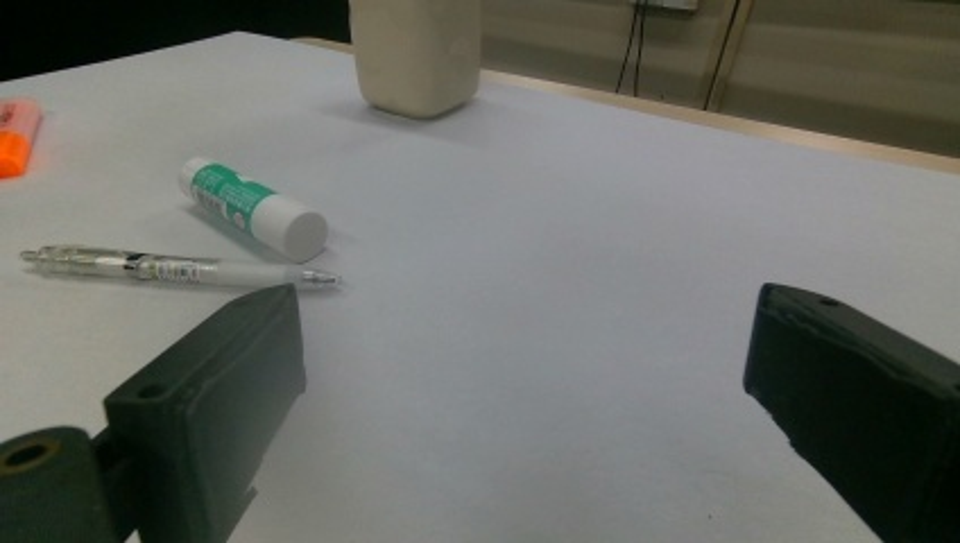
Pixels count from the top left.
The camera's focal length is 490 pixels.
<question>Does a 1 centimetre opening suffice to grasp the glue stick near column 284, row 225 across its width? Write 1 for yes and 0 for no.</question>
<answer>0</answer>
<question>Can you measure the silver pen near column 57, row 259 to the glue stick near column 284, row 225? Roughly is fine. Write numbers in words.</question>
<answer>ten centimetres</answer>
